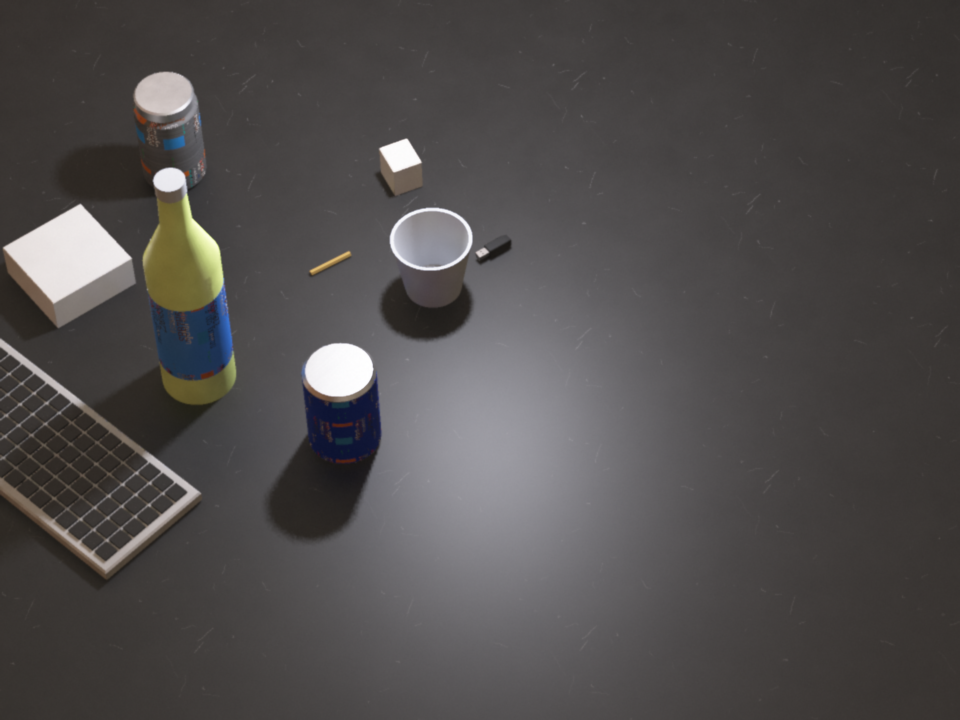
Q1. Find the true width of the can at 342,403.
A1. 7 cm

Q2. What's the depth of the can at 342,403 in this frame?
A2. 294 cm

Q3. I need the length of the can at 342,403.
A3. 12 cm

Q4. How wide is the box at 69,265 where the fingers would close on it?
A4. 11 cm

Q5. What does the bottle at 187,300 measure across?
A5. 8 cm

